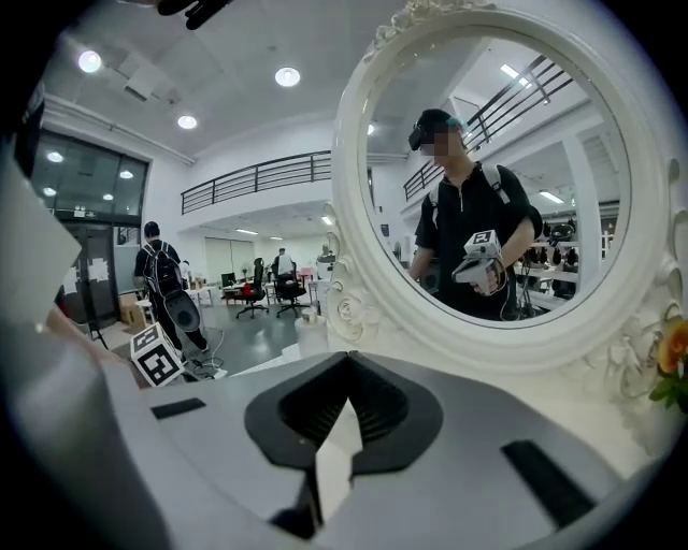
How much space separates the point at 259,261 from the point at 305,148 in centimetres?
293.7

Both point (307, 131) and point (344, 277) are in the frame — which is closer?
point (344, 277)

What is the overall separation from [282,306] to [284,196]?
260.8cm

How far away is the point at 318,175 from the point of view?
3.448 m

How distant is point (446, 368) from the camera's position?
20.8 cm

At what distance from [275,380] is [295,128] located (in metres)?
5.061

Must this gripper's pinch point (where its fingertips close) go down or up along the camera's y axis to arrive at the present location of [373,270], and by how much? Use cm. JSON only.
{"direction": "up", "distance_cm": 6.0}

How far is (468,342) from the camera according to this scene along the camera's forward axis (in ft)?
0.579

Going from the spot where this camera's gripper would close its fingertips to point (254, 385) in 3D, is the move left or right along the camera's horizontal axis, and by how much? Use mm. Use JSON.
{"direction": "left", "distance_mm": 37}

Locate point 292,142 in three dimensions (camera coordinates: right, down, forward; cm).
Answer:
(-137.5, -330.3, 329.8)

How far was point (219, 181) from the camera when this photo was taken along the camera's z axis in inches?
135.13

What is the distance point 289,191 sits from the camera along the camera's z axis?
3.494 metres

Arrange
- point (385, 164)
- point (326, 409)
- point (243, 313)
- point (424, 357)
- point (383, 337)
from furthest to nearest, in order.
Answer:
point (385, 164)
point (243, 313)
point (383, 337)
point (424, 357)
point (326, 409)

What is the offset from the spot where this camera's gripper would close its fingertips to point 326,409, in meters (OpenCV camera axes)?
(-0.006, 0.027, -0.028)

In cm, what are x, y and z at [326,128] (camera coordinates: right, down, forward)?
(-54.2, -366.1, 325.1)

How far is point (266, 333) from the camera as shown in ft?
7.125

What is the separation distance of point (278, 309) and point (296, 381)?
3.640 meters

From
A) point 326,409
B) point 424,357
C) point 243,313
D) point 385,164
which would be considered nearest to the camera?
point 326,409

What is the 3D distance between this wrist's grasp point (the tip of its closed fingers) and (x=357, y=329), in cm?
22.8

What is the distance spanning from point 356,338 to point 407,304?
154mm

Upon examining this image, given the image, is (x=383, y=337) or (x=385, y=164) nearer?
(x=383, y=337)

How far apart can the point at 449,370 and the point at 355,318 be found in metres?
0.189

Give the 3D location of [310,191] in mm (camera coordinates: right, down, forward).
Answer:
(-873, -1910, 3477)

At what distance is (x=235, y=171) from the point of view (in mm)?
3378

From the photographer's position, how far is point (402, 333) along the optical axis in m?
0.261

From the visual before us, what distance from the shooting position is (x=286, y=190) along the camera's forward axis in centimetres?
349.3

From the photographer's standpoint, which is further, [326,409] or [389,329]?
[389,329]
